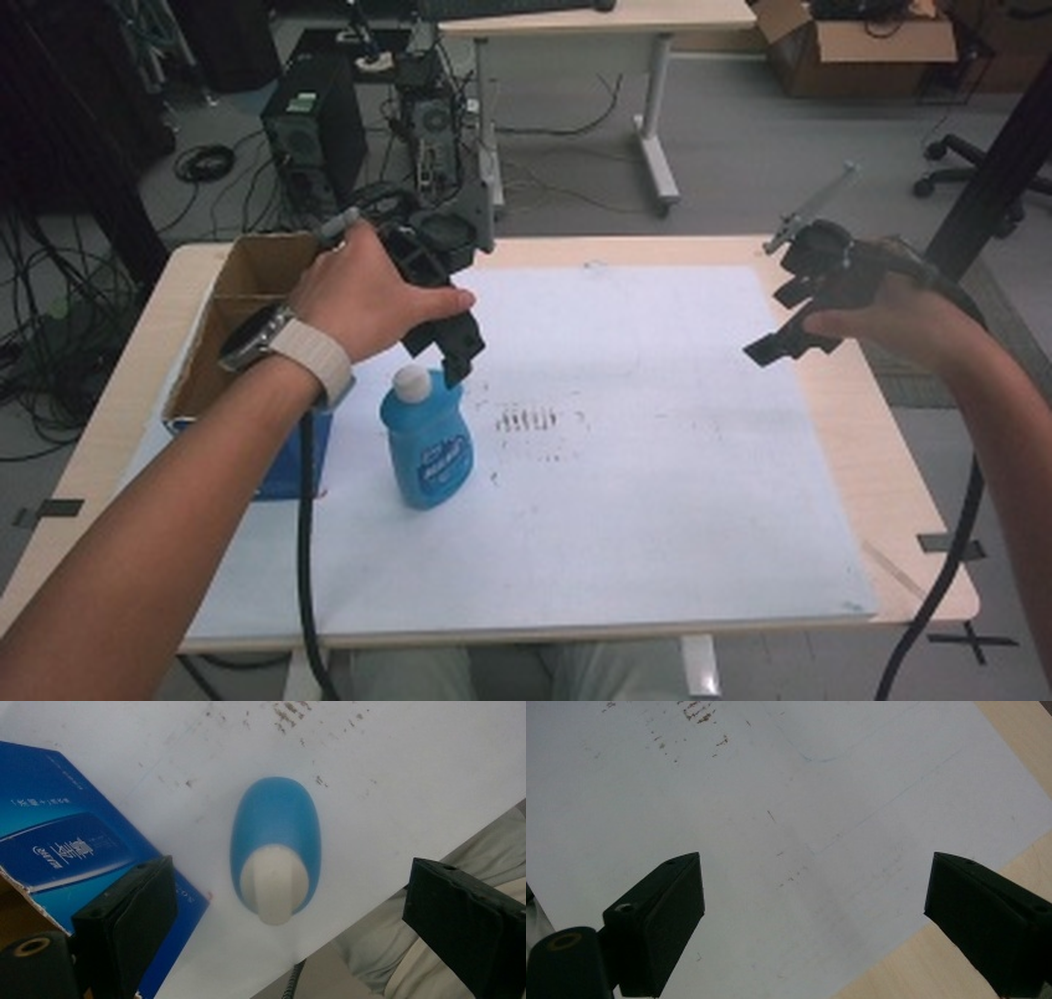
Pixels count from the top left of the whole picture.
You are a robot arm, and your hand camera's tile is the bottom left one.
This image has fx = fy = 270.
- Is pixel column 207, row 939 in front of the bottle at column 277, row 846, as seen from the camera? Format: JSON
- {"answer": false}
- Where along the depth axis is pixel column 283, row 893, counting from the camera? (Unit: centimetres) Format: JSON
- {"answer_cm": 11.9}
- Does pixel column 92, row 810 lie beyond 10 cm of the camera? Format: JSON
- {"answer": true}
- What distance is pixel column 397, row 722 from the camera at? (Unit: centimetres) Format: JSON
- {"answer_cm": 27.6}
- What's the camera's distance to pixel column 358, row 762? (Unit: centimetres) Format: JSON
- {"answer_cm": 28.8}
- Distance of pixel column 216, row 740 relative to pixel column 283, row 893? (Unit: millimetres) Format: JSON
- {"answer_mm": 227}
